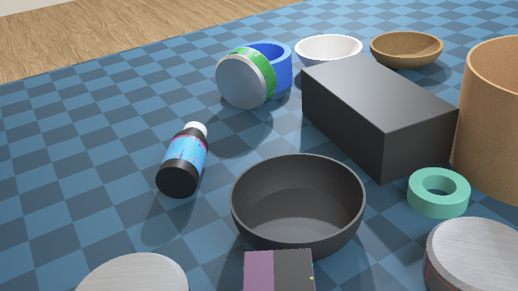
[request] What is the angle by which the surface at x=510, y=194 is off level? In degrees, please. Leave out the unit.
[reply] 88
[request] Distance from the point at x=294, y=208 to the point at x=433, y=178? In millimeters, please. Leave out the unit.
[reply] 147
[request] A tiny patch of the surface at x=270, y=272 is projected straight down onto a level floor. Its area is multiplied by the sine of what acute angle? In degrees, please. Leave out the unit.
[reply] 90
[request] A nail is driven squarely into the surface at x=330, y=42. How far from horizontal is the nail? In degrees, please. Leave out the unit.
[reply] 27
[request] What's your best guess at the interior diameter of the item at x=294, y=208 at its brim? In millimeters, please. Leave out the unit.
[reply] 120
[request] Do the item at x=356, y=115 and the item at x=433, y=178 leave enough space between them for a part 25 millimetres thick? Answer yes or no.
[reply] No.
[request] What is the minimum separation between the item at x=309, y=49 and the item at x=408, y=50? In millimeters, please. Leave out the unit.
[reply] 16
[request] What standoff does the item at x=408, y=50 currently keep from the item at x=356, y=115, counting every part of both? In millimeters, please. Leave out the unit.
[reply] 85
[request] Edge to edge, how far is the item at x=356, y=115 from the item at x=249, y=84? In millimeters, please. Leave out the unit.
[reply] 41
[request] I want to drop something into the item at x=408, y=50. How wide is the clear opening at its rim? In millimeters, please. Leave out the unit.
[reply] 103
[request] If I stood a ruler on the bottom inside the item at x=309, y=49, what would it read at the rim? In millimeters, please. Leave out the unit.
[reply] 36
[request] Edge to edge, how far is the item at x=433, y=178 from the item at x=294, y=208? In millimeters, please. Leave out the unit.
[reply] 56
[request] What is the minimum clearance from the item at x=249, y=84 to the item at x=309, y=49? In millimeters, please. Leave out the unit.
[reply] 87
